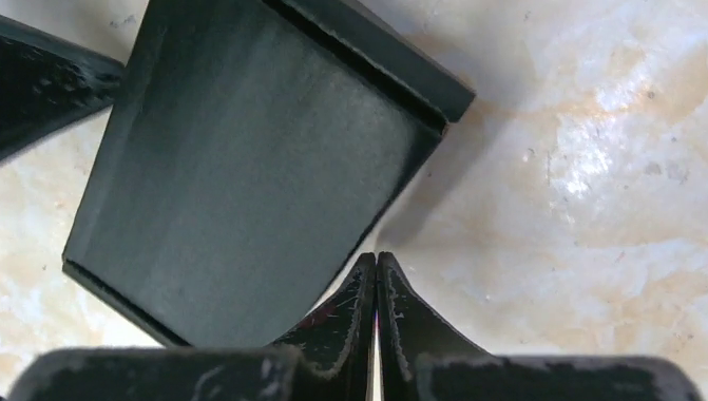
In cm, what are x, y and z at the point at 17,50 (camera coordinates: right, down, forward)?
(-8.8, -4.0, 12.6)

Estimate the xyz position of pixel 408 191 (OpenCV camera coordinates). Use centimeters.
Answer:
(1.8, -0.3, 14.5)

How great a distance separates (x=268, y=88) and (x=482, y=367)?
0.332 feet

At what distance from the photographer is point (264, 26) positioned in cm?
11.4

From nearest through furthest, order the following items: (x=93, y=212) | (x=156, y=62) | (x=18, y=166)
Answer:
(x=156, y=62) → (x=93, y=212) → (x=18, y=166)

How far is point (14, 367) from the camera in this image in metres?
0.25

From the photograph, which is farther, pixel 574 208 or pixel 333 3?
pixel 574 208

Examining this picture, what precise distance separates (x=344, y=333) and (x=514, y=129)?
79mm

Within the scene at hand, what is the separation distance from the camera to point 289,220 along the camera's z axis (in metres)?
0.13

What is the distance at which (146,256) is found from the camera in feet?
0.51

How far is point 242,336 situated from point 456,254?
0.08 meters

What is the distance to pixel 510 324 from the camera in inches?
5.98

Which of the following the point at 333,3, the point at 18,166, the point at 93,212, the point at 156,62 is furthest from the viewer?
the point at 18,166

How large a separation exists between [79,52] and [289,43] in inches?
2.73

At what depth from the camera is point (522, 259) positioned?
0.14m

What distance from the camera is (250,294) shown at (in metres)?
0.15

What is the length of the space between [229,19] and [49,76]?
0.06m

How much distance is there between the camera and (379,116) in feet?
0.37

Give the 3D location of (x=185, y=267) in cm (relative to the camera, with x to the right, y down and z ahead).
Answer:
(-5.4, 2.2, 15.2)

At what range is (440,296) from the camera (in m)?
0.16

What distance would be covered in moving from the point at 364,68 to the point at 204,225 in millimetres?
71

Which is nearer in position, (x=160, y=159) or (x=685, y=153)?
(x=685, y=153)
